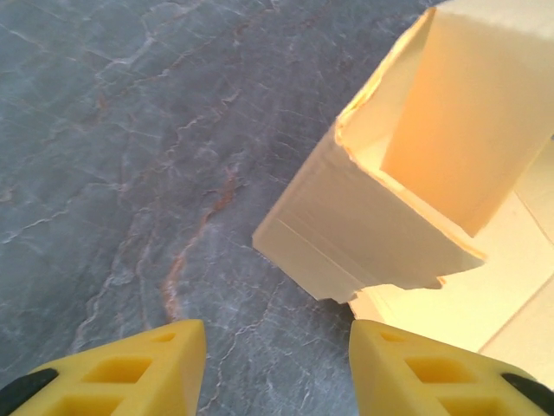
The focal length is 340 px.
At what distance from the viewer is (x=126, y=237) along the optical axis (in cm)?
17.4

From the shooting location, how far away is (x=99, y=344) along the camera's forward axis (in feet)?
0.513

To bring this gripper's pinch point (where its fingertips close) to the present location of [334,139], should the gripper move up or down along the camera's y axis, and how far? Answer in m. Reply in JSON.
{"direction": "up", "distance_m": 0.049}

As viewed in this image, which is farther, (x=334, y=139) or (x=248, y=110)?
(x=248, y=110)

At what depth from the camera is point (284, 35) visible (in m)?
0.239

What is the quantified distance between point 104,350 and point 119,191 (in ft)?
0.406

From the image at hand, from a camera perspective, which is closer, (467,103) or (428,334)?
(467,103)

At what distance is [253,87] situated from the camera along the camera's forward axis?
0.722ft

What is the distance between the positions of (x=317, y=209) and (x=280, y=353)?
114mm

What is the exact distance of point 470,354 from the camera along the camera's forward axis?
7.0 centimetres

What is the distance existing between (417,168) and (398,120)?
15 mm

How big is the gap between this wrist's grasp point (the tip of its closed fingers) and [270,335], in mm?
87

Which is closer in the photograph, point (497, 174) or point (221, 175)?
point (497, 174)

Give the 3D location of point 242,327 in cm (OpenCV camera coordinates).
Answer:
(-1.5, 6.0, 17.3)

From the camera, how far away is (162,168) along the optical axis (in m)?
0.189

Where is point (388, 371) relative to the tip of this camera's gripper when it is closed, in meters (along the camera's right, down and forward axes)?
(0.021, -0.004, -0.029)

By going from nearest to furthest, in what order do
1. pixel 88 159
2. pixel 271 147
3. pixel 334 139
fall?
pixel 334 139 < pixel 88 159 < pixel 271 147

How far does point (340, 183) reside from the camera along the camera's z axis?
0.074 meters

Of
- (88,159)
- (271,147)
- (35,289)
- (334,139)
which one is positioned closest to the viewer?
(334,139)

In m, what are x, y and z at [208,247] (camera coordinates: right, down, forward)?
(-0.034, 0.021, 0.182)

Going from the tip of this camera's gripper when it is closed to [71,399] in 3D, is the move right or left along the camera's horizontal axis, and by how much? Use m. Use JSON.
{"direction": "left", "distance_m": 0.036}

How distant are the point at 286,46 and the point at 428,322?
0.657 ft

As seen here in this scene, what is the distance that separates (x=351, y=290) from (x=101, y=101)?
0.567ft

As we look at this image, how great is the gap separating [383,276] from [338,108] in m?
0.164

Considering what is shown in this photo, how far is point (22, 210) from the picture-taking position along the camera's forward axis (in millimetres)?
167

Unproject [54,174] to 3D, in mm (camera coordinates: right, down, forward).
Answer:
(-113, -18, 175)

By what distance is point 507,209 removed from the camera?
23.2 centimetres
